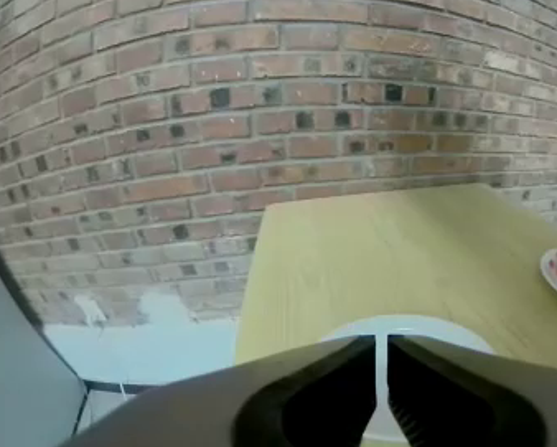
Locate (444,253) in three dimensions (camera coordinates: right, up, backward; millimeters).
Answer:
(250, -50, -325)

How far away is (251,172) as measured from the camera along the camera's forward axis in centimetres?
59.1

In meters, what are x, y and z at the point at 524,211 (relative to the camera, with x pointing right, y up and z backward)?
(0.528, 0.021, -0.365)

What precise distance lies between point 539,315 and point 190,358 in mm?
1049

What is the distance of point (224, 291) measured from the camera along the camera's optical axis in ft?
2.489

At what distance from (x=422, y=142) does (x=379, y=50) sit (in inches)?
9.77

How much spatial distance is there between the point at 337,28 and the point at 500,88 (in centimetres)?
46.6

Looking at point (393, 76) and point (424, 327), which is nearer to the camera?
point (424, 327)

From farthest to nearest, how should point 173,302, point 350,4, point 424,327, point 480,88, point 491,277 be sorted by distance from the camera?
point 173,302, point 480,88, point 350,4, point 491,277, point 424,327

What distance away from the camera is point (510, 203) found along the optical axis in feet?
1.342

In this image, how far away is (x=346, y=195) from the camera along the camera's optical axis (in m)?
0.596

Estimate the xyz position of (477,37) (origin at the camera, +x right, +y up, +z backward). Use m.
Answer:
(0.438, 0.473, -0.379)

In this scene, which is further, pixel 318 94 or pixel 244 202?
pixel 244 202

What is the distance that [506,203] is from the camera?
413 millimetres

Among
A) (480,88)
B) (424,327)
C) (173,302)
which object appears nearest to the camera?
(424,327)

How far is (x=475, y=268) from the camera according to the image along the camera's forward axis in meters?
0.276

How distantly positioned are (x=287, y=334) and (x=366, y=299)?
0.336 ft

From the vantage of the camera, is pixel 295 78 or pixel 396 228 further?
pixel 295 78

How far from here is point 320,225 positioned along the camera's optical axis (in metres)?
0.483

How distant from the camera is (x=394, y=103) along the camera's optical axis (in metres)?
0.489

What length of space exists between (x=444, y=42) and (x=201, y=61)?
1.779 ft

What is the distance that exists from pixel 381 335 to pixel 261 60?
0.535 metres

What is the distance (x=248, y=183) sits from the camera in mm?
605
